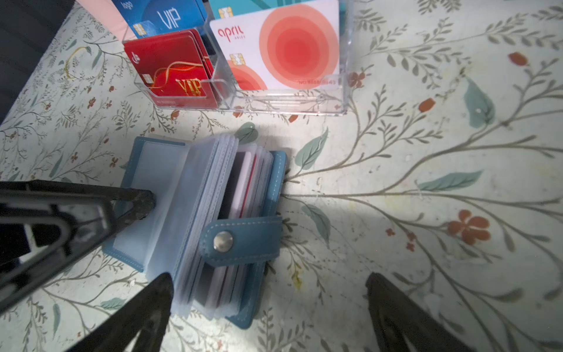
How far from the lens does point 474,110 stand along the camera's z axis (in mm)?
112

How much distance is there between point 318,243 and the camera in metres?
0.12

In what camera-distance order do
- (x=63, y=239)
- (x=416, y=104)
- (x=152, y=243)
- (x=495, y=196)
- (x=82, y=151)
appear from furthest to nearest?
1. (x=82, y=151)
2. (x=152, y=243)
3. (x=416, y=104)
4. (x=495, y=196)
5. (x=63, y=239)

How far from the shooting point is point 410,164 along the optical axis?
11.5 cm

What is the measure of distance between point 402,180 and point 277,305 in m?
0.10

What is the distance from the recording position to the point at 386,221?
111 millimetres

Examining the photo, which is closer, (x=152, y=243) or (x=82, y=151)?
(x=152, y=243)

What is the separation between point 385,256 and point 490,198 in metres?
0.06

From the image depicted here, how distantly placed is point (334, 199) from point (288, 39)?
9.9 centimetres

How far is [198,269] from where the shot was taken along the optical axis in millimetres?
106

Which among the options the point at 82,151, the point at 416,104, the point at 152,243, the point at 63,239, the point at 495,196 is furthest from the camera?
the point at 82,151

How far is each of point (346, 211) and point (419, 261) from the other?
41 millimetres

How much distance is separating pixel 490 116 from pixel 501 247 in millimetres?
65

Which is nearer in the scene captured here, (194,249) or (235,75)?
(194,249)

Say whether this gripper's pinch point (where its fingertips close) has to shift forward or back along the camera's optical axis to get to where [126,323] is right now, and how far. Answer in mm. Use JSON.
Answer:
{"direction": "back", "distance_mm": 29}

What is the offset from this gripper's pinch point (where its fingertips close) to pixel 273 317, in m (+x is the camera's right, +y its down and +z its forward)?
(0.002, 0.030, 0.022)

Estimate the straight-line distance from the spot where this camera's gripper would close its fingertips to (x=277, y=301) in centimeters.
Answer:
3.3

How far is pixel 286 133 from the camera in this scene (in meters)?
0.15

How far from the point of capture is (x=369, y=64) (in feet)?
0.47

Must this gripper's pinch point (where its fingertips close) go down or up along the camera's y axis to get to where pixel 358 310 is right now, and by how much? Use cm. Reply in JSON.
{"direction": "down", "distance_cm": 1.8}

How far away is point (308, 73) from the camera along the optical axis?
140mm

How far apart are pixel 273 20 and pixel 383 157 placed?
0.337 feet

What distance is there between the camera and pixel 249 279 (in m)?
0.12

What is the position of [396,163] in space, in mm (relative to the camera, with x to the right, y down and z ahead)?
(75, -5, 118)

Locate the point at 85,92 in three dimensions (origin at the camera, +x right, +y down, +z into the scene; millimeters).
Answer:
(-280, -111, 297)

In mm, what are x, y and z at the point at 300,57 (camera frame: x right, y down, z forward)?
(20, -72, 133)

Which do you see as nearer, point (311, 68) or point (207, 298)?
point (207, 298)
